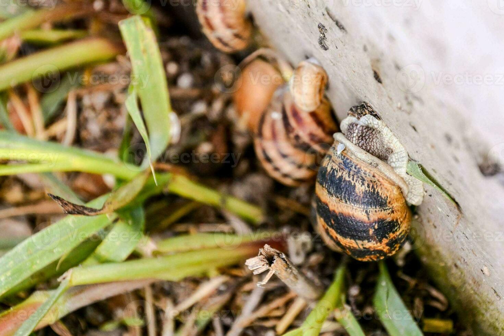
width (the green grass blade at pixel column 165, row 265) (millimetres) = 6
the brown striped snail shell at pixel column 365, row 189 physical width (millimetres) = 29
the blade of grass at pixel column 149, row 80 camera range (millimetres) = 184
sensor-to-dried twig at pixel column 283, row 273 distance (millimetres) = 158
